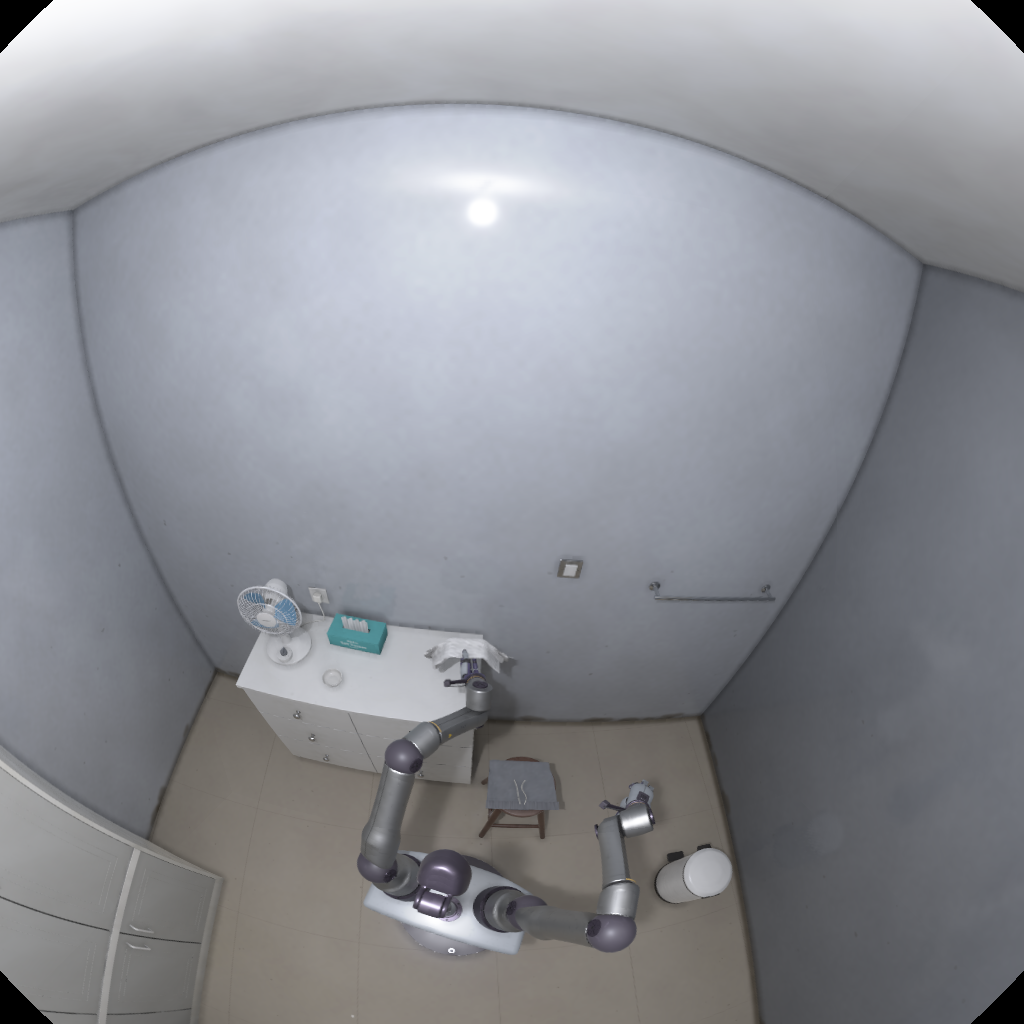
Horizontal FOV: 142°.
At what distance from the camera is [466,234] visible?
89.4cm

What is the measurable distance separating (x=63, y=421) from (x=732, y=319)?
95.10 inches

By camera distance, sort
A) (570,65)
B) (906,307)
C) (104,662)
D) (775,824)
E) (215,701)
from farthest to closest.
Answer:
(215,701)
(775,824)
(104,662)
(906,307)
(570,65)

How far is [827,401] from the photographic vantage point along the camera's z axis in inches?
43.64

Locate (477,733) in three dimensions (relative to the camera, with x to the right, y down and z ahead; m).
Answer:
(-0.196, 1.259, 2.121)

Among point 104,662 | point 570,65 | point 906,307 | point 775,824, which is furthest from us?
point 775,824

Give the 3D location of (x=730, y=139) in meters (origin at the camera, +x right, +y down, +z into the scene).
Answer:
(0.535, -0.913, 0.618)

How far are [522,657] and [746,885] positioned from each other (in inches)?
71.39

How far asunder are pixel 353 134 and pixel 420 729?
155.7cm

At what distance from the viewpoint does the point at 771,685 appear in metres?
1.653

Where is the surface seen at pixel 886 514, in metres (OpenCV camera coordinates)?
(1.388, 0.009, 1.093)

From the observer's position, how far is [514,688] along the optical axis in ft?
6.557

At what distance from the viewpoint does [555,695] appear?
204.1 centimetres

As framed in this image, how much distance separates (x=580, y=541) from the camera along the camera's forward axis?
4.751ft

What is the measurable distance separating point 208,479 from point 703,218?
1.874m

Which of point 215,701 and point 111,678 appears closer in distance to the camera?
point 111,678

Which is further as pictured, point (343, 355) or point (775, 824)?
point (775, 824)

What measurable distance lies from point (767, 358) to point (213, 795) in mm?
3172

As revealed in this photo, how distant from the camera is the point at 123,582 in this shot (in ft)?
4.377

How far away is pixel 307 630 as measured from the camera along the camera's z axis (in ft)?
5.317

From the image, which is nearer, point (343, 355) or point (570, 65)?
point (570, 65)

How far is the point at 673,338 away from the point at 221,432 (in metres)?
1.504

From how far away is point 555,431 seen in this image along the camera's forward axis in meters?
1.214
